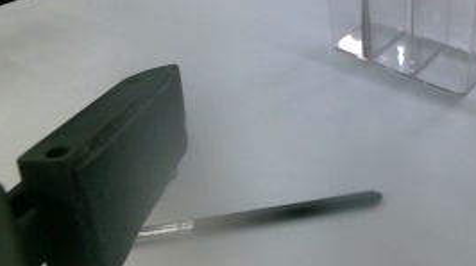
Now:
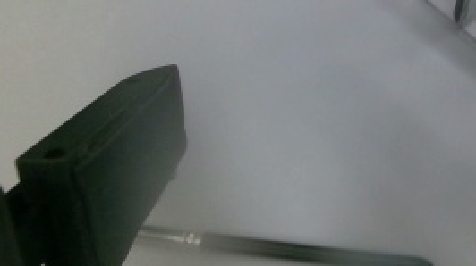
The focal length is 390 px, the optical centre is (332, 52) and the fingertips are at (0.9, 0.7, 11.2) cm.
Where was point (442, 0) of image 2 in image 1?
[352, 47]
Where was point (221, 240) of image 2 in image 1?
[213, 221]
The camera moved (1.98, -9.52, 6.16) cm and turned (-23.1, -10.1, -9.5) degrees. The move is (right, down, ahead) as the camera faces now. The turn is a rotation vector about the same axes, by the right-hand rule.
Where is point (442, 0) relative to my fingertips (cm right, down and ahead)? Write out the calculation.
In image 1: (352, 47)
Lens distortion: small
Without the rotation = (352, 47) rotated by (23.1, 10.1, 9.5) degrees = (443, -112)
Parallax in y = -112 - 0 = -112 px
Pixels from centre = -112 - 52 = -164 px
Depth = (focal length × move down - pixels from centre × move ahead) / parallax = (390 × (-9.52) - (-164) × 6.16) / (-112) = (-3712.8 - (-1010.24)) / (-112) = -2702.56 / (-112) = 24.1 cm
Right of the camera = (x - centre x) × depth / focal length = (442 - 332) × 24.1 / 390 = 6.8 cm
Down from the camera = (y - centre y) × depth / focal length = (0 - 52) × 24.1 / 390 = -3.2 cm
Offset = (right, down, depth) - fingertips = (6.8, -3.2, 24.1) - (0.9, 0.7, 11.2) = (5.9, -3.9, 12.9) cm
Is that point where the fingertips would close? no
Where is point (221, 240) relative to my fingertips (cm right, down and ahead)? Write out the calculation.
In image 1: (213, 221)
Lens distortion: small
Without the rotation = (213, 221) rotated by (23.1, 10.1, 9.5) degrees = (281, 38)
Parallax in y = 38 - 240 = -202 px
Pixels from centre = 38 - 52 = -14 px
Depth = (focal length × move down - pixels from centre × move ahead) / parallax = (390 × (-9.52) - (-14) × 6.16) / (-202) = (-3712.8 - (-86.24)) / (-202) = -3626.56 / (-202) = 18.0 cm
Right of the camera = (x - centre x) × depth / focal length = (221 - 332) × 18.0 / 390 = -5.1 cm
Down from the camera = (y - centre y) × depth / focal length = (240 - 52) × 18.0 / 390 = 8.7 cm
Offset = (right, down, depth) - fingertips = (-5.1, 8.7, 18.0) - (0.9, 0.7, 11.2) = (-6.0, 8.0, 6.8) cm
Is that point where the fingertips would close? no
